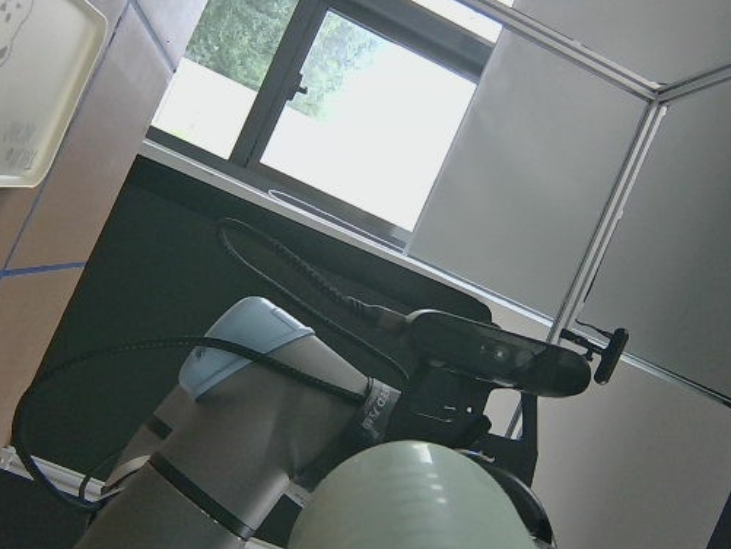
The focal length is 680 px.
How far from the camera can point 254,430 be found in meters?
0.41

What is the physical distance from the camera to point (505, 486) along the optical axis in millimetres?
311

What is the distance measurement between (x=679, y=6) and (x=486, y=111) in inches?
32.37

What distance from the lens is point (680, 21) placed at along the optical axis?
96.23 inches

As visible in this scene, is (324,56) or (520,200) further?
(324,56)

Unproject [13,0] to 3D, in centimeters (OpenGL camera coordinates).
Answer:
(-31.5, 24.5, -60.5)

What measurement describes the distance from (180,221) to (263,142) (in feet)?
2.63

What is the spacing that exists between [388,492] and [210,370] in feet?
1.01

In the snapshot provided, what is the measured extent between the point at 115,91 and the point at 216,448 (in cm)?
75.3

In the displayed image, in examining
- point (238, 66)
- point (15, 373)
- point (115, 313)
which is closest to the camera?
point (15, 373)

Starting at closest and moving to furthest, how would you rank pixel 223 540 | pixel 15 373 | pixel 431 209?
pixel 223 540, pixel 15 373, pixel 431 209

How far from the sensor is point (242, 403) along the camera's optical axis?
41.8 centimetres

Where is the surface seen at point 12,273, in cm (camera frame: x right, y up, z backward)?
(-47.4, 0.1, -91.8)

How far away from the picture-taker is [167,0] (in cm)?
104.7

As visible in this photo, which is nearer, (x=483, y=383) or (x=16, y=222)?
(x=483, y=383)

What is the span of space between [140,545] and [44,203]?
0.67m

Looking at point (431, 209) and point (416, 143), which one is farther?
point (416, 143)

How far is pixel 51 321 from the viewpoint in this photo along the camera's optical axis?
4.009 ft

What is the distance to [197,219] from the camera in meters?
1.91

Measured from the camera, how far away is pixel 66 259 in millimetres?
1136

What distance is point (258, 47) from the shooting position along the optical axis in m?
2.59

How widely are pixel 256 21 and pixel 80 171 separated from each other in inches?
69.80

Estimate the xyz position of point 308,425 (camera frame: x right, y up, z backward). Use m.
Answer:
(-0.035, -0.093, -0.421)
